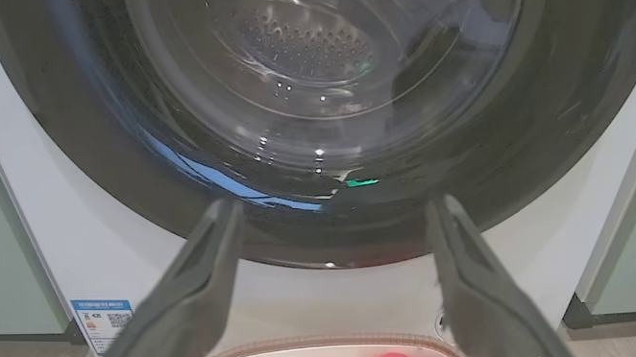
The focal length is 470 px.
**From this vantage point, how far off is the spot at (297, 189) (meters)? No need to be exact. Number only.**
0.44

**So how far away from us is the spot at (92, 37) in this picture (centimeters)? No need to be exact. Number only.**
37

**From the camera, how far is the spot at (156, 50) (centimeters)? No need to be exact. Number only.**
40

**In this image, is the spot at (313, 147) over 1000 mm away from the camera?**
no

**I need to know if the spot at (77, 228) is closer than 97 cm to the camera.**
yes

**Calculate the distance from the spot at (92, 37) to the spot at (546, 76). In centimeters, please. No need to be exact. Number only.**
35

